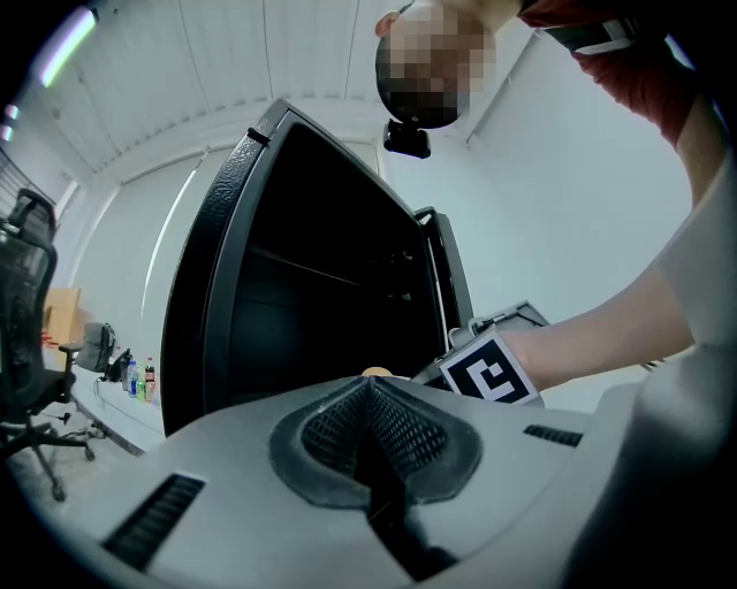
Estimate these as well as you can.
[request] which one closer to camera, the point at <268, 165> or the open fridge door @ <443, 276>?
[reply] point at <268, 165>
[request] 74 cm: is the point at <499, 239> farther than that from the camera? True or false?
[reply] true
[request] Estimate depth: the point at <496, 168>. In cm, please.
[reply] 127.7
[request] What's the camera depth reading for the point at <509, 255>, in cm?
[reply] 103.8
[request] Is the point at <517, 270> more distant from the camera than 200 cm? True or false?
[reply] false
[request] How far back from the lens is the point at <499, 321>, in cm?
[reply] 16.8
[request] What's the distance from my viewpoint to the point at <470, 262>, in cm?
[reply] 98.9
